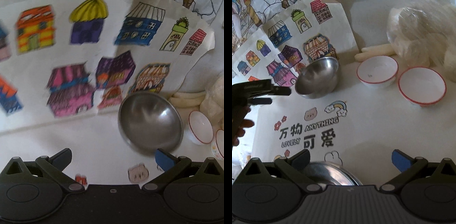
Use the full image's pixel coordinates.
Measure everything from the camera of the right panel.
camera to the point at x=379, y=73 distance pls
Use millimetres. Maybe 281 millimetres.
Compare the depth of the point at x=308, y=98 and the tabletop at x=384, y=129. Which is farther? That would be the point at x=308, y=98.
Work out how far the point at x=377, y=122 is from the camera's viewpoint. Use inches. Looks like 8.9 inches.
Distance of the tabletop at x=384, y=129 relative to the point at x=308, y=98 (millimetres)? Best guess: 177 millimetres.
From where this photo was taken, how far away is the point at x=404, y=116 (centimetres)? I'd say 21.0 centimetres.
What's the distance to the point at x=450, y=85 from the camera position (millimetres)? Looks like 192 millimetres.
